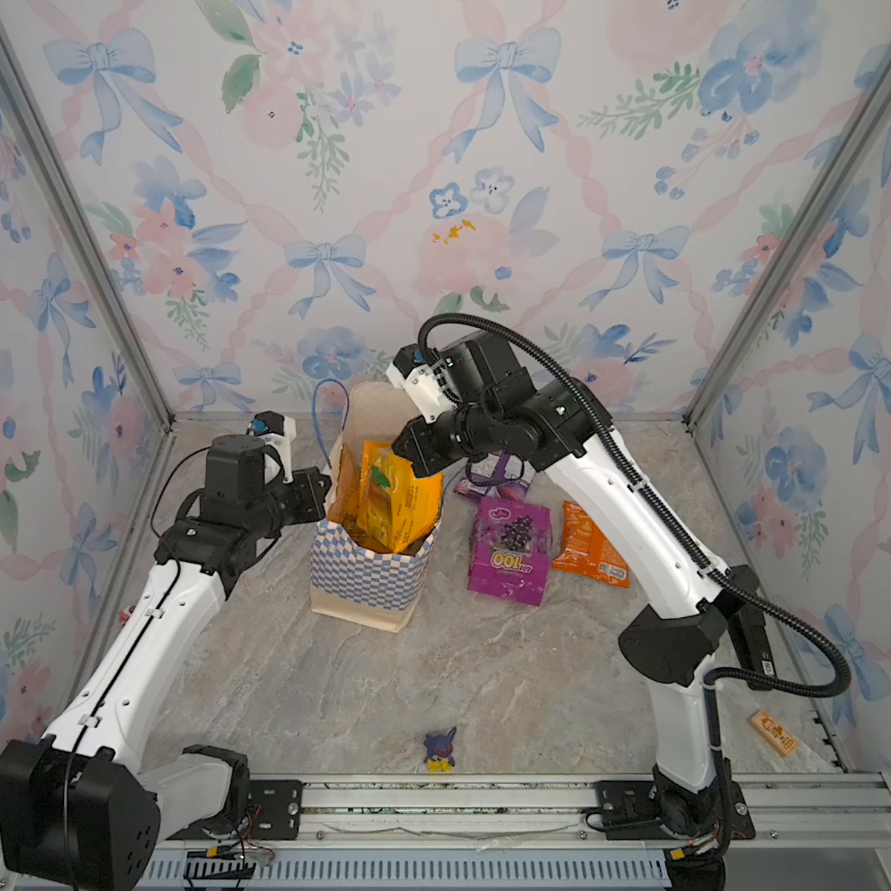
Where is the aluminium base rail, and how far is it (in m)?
(358, 831), 0.741 m
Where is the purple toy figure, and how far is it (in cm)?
(439, 748), 75.8 cm
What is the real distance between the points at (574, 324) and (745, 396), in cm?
37.3
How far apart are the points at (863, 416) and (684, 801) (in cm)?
61.2
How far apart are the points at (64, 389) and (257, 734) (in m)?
0.63
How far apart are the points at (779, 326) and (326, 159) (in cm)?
84.8
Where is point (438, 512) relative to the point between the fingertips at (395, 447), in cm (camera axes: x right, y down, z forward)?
5.7, 8.7, 0.6
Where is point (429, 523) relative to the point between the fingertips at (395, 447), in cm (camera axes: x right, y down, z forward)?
4.5, 10.1, 0.1
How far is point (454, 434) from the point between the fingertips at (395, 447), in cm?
13.9
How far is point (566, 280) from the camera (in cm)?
102.2
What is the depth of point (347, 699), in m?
0.85
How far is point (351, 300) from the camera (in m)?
1.05
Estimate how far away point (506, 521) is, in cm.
98.4
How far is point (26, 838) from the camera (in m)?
0.40
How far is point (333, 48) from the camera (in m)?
0.76
